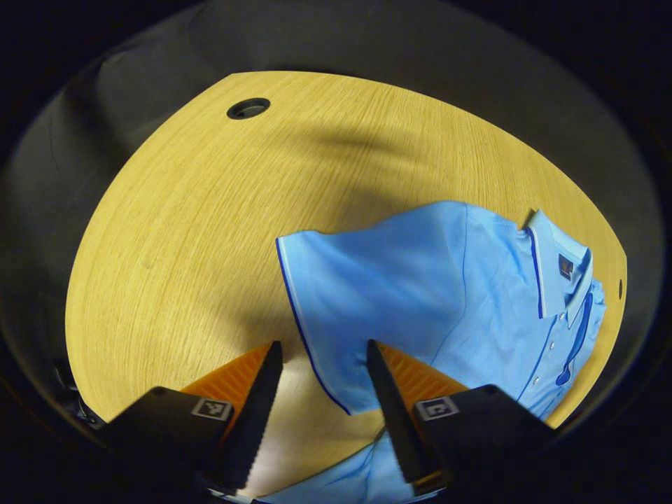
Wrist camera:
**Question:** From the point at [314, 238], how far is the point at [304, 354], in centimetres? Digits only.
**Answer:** 9.1

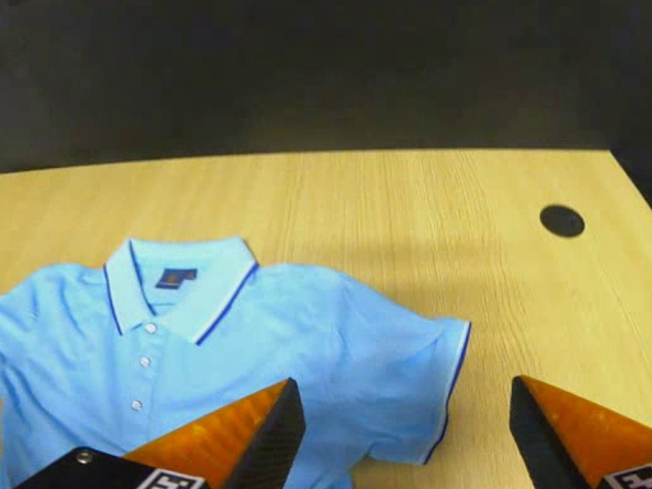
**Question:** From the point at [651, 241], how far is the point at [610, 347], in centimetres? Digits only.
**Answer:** 16.9

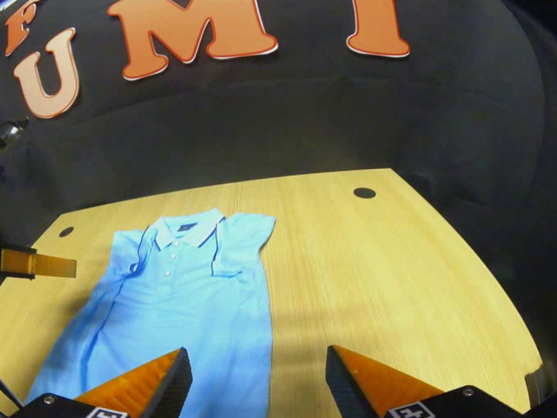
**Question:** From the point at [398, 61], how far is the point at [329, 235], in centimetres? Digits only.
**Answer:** 49.1

